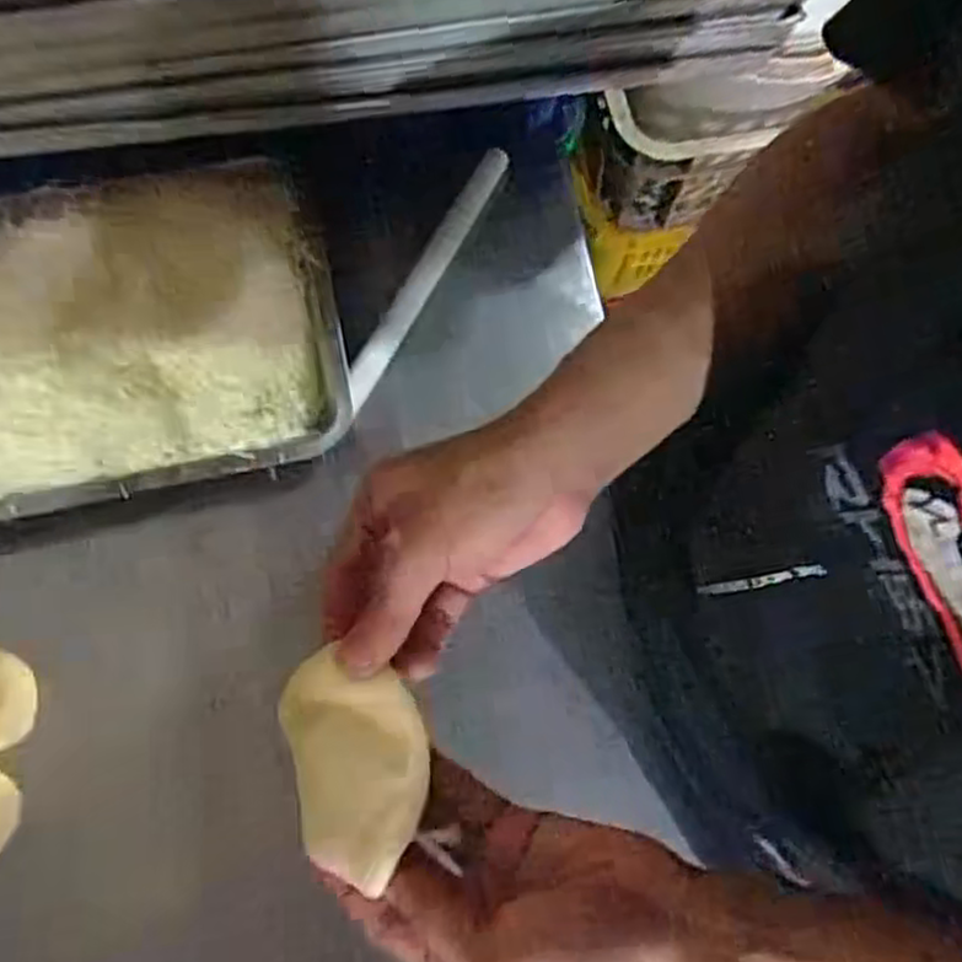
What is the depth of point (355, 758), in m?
0.345
